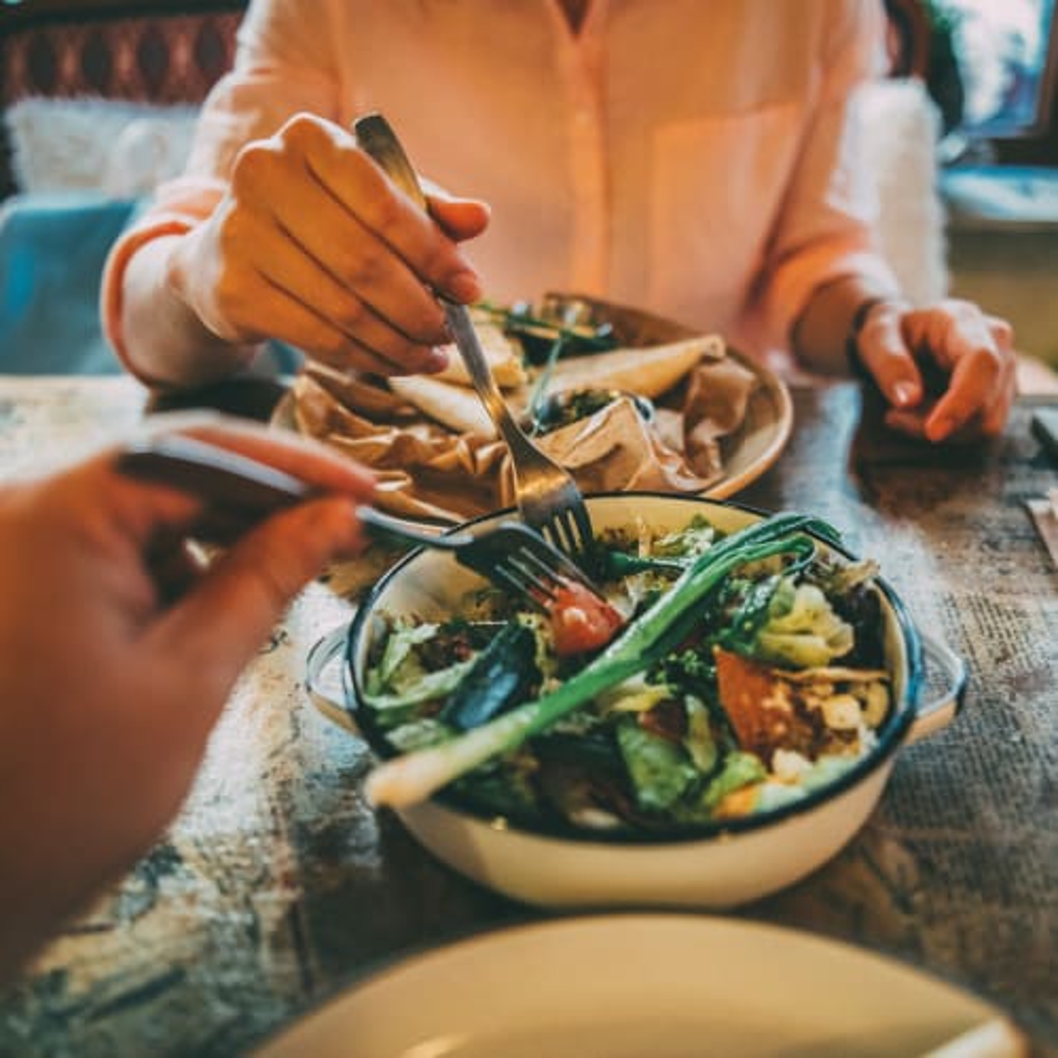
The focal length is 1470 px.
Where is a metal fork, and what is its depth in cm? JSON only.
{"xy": [278, 489], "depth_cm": 38.6}
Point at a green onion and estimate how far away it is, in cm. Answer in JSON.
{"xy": [599, 671], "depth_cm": 45.8}
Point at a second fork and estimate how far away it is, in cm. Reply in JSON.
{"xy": [527, 458], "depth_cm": 57.9}
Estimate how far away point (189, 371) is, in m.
0.762
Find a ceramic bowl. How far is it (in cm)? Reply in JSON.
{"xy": [654, 855], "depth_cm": 40.6}
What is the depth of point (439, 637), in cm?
50.3
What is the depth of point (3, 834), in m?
0.352
